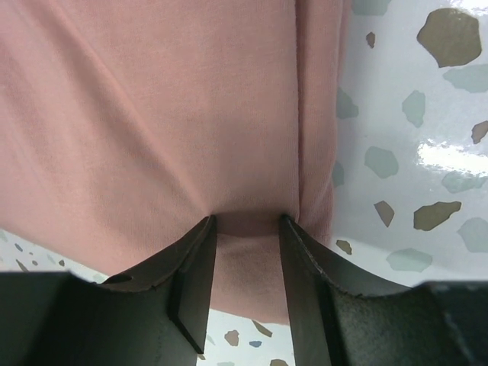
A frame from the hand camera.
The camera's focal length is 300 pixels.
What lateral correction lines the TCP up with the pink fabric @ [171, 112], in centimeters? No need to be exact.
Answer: 4 left
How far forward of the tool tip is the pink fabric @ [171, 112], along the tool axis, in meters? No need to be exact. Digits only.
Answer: 0.04
